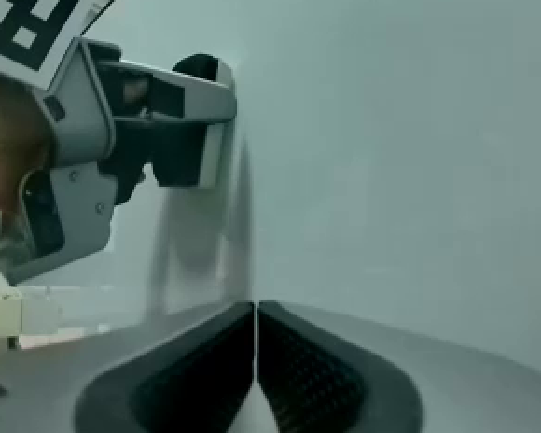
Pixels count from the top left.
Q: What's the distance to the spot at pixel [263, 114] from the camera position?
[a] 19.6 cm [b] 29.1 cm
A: [a] 19.6 cm
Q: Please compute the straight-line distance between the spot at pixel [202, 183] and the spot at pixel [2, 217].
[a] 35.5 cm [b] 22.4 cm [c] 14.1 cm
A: [c] 14.1 cm
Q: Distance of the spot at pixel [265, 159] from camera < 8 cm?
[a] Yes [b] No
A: [b] No
